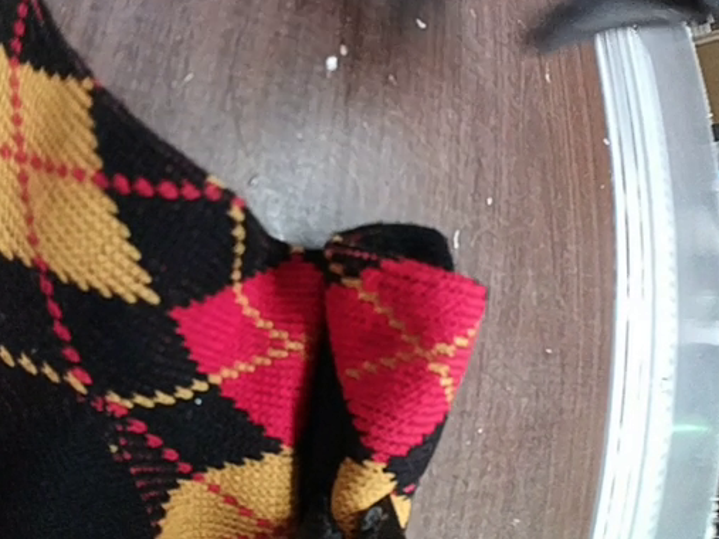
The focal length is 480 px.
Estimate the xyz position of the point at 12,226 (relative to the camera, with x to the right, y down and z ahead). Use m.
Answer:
(-0.054, -0.007, 0.060)

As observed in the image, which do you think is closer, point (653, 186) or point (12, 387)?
point (12, 387)

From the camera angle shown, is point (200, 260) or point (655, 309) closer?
point (200, 260)

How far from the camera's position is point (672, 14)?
4.12 inches

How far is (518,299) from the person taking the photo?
15.7 centimetres

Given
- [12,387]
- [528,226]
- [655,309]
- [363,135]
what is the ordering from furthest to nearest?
[655,309] > [528,226] > [363,135] > [12,387]

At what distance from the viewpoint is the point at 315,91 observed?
10.8cm

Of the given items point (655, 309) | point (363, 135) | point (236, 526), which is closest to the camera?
point (236, 526)

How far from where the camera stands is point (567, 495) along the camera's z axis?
0.587ft

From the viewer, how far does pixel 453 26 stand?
5.86 inches

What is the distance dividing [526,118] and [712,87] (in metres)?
2.713

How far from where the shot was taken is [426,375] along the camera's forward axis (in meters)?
0.077

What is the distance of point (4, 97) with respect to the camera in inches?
2.37

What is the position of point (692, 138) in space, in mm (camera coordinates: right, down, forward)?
(378, -147, 438)

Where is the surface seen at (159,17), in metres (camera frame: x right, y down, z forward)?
(-0.041, -0.052, 0.084)

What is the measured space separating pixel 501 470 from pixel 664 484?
24.3 centimetres

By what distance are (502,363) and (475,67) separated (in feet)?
0.333

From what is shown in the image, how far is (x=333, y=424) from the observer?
0.280ft

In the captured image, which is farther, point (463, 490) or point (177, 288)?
point (463, 490)

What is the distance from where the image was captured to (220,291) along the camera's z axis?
8.1 centimetres

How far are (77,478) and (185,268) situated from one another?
40 millimetres

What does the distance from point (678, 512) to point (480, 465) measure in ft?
1.159

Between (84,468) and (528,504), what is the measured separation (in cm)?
15.3
